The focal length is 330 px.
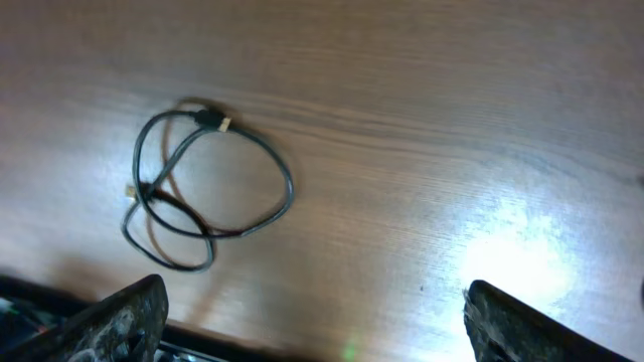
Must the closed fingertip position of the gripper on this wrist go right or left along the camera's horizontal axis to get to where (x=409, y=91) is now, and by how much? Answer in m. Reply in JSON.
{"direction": "right", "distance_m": 0.065}

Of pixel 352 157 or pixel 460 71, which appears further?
pixel 352 157

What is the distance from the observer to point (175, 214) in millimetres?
360

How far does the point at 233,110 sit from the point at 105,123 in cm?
15.1

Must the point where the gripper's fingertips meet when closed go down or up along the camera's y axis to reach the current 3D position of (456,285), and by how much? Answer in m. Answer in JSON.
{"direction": "down", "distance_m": 0.062}

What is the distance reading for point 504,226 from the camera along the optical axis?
0.853 feet

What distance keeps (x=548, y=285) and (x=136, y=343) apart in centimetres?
31.0

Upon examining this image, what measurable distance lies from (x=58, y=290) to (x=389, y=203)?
0.56m

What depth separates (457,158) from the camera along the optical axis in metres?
0.25

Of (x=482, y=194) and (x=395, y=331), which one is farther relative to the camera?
(x=395, y=331)

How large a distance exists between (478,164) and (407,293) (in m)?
0.15

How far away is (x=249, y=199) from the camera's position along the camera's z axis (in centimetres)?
32.1

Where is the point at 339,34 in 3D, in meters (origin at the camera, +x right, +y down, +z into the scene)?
(0.014, -0.102, 0.230)

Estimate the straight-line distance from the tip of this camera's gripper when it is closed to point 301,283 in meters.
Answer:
0.27

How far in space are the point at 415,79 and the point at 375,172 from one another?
0.258 feet

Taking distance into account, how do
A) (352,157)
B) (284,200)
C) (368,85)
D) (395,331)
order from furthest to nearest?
(395,331), (284,200), (352,157), (368,85)

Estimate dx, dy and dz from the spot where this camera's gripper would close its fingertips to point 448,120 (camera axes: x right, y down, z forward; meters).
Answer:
(0.093, -0.078, 0.141)

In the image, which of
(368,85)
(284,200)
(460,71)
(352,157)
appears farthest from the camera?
(284,200)

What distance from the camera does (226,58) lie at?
0.26 metres

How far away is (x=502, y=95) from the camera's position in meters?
0.22

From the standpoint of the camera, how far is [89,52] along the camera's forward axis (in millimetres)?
296

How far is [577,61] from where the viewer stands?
199mm

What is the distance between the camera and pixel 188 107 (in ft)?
0.96

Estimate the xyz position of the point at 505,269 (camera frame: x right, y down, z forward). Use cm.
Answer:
(15.9, 7.8, 27.8)

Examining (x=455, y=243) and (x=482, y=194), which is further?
(x=455, y=243)

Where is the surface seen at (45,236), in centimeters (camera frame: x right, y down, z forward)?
(-38.5, 8.1, 45.5)

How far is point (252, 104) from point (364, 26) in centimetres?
10.9
